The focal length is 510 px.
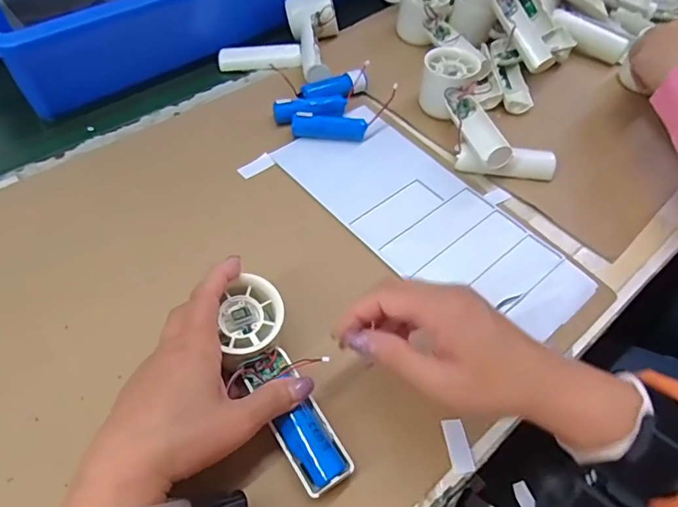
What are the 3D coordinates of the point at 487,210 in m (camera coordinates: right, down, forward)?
(0.138, -0.040, 0.474)

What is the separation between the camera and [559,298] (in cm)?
41.9

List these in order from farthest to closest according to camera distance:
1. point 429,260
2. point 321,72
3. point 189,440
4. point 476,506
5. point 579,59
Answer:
point 579,59
point 321,72
point 476,506
point 429,260
point 189,440

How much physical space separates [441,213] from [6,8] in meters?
0.553

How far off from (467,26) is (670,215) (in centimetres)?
31.1

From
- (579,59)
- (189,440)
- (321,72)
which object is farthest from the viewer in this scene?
(579,59)

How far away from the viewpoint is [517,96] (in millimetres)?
574

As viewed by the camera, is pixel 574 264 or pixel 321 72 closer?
pixel 574 264

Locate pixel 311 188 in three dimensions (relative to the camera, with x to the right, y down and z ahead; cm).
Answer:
(-2.6, -6.1, 47.6)

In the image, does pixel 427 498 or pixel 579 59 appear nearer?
pixel 427 498

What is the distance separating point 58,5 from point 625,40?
2.229 ft

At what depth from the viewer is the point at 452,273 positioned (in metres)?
0.423

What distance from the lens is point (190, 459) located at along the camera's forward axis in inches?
10.29

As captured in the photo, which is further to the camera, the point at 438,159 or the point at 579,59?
the point at 579,59

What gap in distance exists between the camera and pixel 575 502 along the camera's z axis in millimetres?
275

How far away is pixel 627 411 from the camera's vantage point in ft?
0.906

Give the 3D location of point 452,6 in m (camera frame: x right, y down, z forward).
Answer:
(0.135, -0.295, 0.609)

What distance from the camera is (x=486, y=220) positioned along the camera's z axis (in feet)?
1.525

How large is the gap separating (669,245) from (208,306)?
0.419 m

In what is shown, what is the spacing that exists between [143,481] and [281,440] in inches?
3.96

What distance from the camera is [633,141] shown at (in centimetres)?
55.7

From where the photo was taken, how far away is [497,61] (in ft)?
1.921
